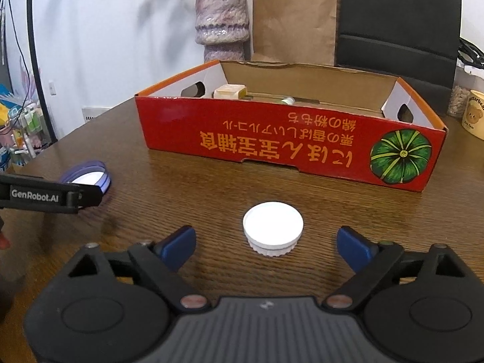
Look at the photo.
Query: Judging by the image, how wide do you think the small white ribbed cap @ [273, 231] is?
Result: Approx. 4 cm.
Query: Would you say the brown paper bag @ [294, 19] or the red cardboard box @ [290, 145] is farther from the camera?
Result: The brown paper bag.
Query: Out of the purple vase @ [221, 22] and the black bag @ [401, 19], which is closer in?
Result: The black bag.
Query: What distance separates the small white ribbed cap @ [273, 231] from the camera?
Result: Approx. 16 cm.
